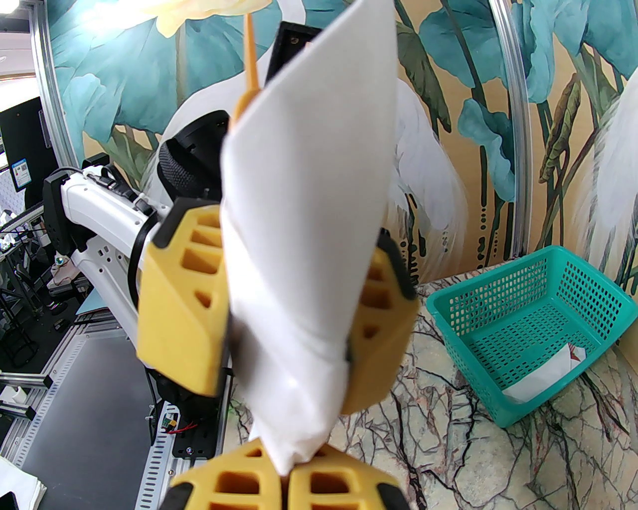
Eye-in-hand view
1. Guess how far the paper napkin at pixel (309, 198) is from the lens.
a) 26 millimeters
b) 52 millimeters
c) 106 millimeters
b
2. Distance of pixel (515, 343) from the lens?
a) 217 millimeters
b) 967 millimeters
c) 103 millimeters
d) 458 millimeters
d
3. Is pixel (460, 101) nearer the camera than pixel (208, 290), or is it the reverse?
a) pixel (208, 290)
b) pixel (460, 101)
a
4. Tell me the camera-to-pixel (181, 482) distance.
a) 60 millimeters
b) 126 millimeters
a
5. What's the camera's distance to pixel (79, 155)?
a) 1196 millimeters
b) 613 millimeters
b
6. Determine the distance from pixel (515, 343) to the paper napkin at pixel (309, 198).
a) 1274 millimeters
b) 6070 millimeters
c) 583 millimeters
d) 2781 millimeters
c
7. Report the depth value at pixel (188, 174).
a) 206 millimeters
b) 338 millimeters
a
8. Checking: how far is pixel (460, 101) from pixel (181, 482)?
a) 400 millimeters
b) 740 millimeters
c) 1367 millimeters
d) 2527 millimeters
b
